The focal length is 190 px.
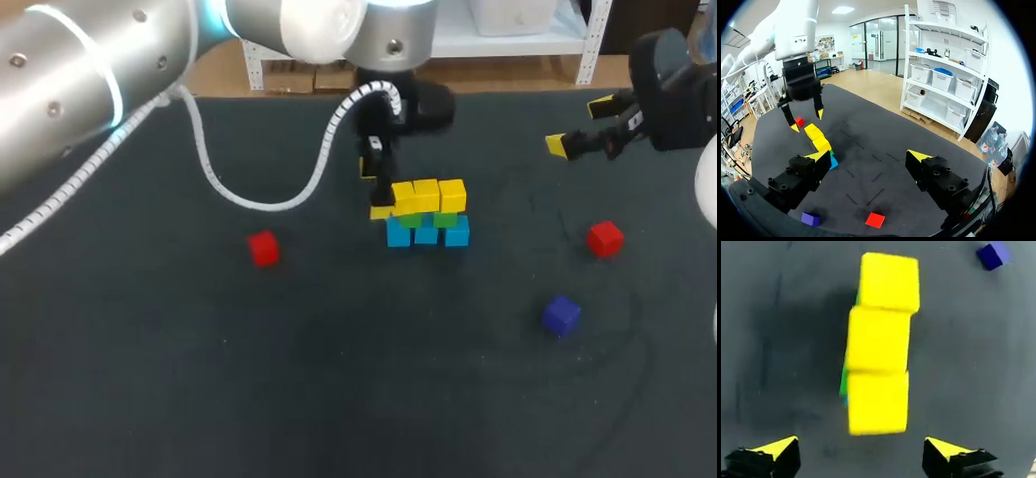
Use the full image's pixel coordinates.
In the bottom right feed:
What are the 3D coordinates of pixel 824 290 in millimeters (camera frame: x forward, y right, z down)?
(173, -52, -68)

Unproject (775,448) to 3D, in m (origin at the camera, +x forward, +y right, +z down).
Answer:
(0.081, -0.054, 0.047)

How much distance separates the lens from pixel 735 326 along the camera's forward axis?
158mm

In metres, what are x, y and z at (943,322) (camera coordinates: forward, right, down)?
(0.192, 0.071, -0.040)

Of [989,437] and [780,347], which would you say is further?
[989,437]

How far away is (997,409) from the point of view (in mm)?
209

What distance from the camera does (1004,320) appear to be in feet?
0.68

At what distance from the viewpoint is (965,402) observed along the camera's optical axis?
0.654 feet

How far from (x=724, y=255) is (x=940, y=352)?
0.937 feet

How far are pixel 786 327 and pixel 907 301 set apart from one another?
128mm

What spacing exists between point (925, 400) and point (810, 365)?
122 millimetres

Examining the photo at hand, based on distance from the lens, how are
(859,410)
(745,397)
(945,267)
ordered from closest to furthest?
(859,410) < (745,397) < (945,267)

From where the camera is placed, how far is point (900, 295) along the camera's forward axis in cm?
9.3

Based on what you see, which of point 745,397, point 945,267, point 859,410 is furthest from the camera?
point 945,267

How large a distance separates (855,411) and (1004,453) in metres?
0.27

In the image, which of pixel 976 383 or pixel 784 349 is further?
pixel 976 383

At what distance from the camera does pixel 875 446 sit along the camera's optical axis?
0.18m

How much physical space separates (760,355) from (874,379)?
0.453 feet

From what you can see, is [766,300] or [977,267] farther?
[977,267]

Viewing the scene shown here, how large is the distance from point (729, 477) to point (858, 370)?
0.08m

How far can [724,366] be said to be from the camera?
0.511 ft

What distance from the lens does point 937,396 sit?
19.3cm

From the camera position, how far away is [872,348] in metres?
0.09
